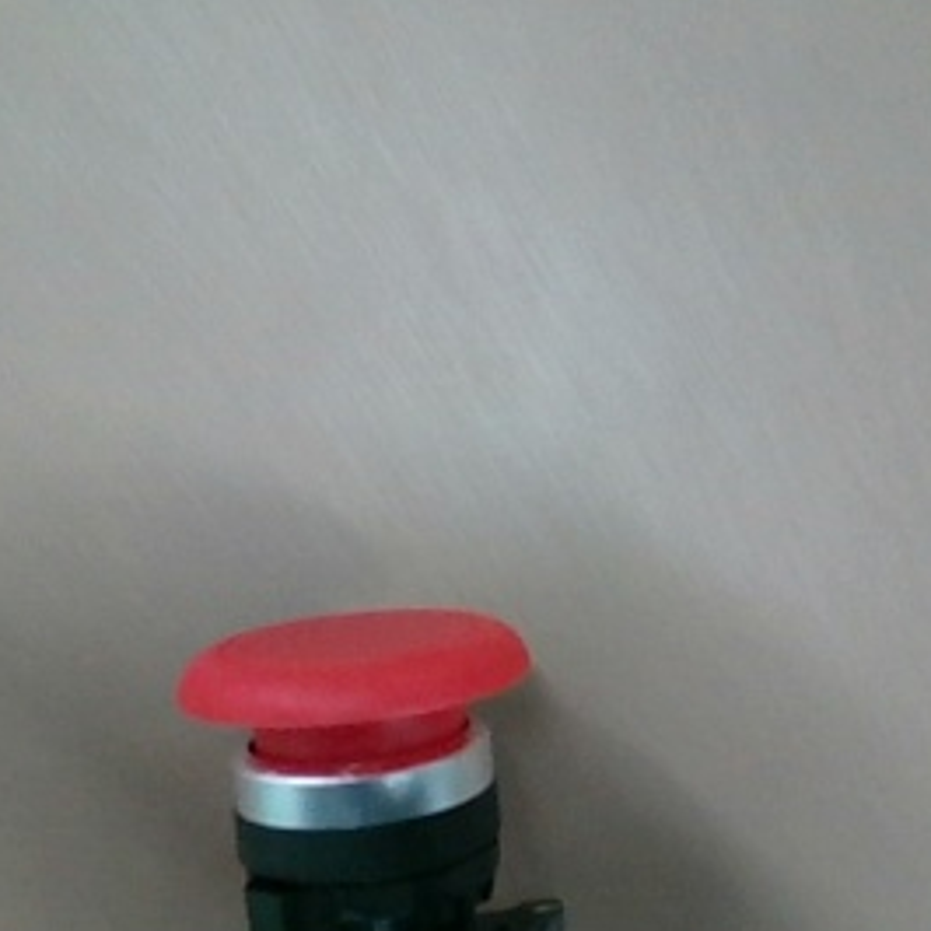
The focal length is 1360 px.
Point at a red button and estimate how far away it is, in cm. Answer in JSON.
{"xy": [358, 687], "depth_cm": 14.5}
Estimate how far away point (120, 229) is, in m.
0.176
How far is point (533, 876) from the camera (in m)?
0.179
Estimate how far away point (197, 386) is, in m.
0.177
